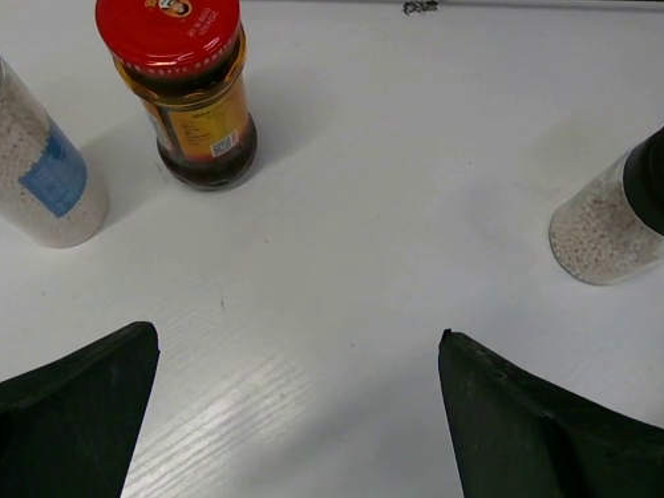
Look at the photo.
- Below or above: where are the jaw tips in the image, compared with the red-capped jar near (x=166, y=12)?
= below
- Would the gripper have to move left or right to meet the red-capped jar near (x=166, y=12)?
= left
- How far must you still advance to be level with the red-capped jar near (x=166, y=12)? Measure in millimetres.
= 160
